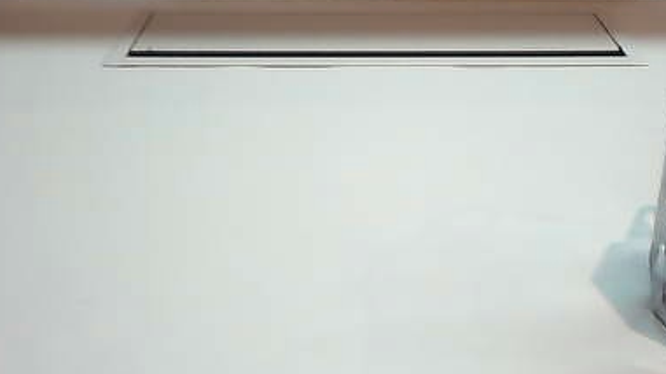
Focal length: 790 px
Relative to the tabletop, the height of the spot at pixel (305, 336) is 0.000 metres.
